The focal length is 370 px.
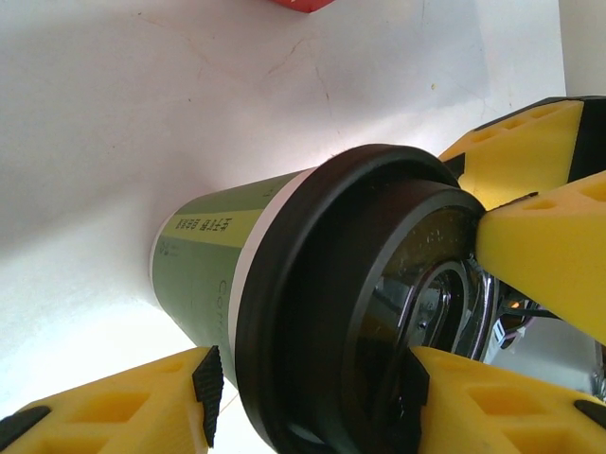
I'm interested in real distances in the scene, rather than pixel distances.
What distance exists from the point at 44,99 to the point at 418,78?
248mm

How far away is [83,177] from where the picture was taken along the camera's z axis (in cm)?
14.8

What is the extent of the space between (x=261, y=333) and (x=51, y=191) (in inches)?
4.62

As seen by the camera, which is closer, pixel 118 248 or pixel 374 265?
pixel 374 265

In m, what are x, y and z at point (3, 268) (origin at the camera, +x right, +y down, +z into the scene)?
(-0.109, 0.015, 0.133)

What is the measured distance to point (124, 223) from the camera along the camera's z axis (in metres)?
0.159

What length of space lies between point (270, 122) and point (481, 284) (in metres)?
0.139

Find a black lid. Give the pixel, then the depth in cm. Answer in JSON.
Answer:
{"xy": [379, 312], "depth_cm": 7.8}

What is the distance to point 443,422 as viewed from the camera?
66 mm

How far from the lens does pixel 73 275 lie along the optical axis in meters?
0.148

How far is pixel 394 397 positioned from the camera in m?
0.086

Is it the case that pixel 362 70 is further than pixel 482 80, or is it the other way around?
pixel 482 80

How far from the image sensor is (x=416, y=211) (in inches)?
3.00

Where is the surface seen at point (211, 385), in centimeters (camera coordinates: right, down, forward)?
(-2.1, 3.7, 8.6)

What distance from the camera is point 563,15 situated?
511 mm

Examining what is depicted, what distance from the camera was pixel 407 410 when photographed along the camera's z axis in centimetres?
8.8

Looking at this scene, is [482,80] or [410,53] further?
[482,80]

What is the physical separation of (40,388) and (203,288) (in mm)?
95
